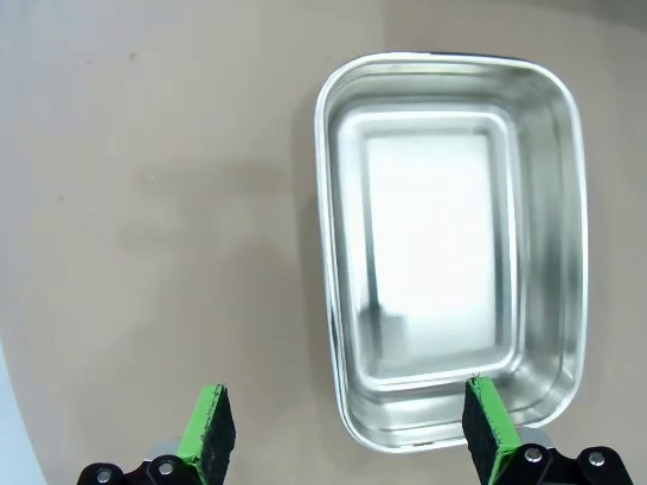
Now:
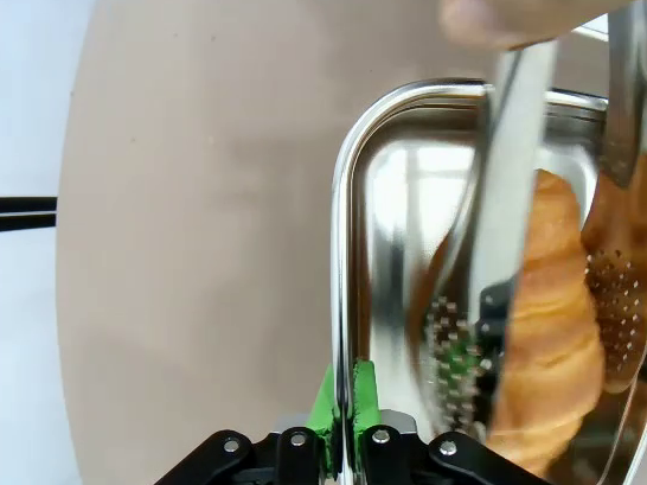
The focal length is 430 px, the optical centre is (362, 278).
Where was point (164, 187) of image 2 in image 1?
[105, 237]
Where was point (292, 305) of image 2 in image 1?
[291, 344]
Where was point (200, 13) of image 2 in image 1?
[112, 23]
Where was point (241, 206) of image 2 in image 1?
[203, 240]
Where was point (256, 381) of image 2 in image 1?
[268, 440]
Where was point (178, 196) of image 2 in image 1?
[124, 244]
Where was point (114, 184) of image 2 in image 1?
[46, 246]
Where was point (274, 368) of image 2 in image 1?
[286, 420]
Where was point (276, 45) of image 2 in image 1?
[209, 40]
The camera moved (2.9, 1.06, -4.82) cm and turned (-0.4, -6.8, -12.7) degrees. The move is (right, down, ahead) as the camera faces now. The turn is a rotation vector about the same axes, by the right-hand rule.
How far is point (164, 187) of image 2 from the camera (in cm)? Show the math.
Same point in image 1: (105, 237)
Lens distortion: too large to triangulate
Depth ≈ 28.2 cm
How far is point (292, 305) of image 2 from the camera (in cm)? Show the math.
Same point in image 1: (291, 344)
Lens distortion: small
With the camera's turn undone = (291, 344) rotated by (0.4, 6.8, 12.7) degrees = (330, 329)
Parallax in x = 330 - 292 = 38 px
Pixels from centre = 330 - 362 = -32 px
Depth = (focal length × move right - pixels from centre × move ahead) / parallax = (430 × 2.9 - (-32) × (-4.82)) / 38 = (1247 - 154.24) / 38 = 1092.76 / 38 = 28.8 cm
